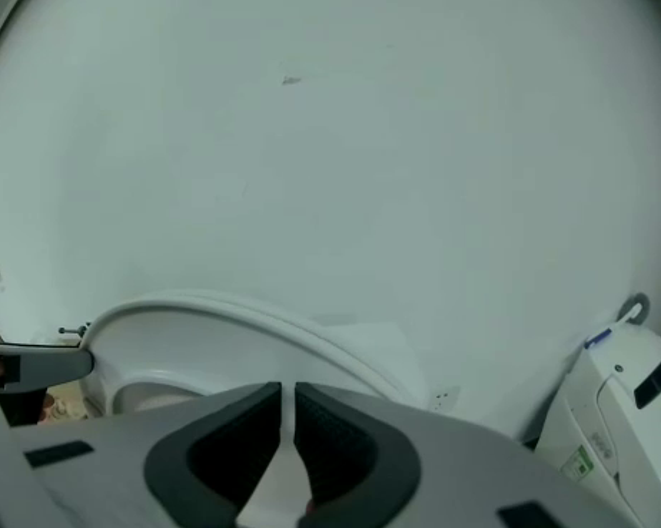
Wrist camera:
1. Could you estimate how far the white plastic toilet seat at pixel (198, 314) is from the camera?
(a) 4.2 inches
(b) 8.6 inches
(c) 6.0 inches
a
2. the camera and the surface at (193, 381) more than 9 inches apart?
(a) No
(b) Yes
a
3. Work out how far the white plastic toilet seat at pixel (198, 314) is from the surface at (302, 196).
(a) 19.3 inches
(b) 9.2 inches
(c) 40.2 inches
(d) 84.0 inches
b
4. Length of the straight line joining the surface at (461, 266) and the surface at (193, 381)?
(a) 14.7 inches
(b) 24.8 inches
a
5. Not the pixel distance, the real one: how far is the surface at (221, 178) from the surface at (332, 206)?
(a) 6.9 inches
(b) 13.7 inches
a
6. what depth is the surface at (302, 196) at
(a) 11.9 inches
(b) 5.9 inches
a
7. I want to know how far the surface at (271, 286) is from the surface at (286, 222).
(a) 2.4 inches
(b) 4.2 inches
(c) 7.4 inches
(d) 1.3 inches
b
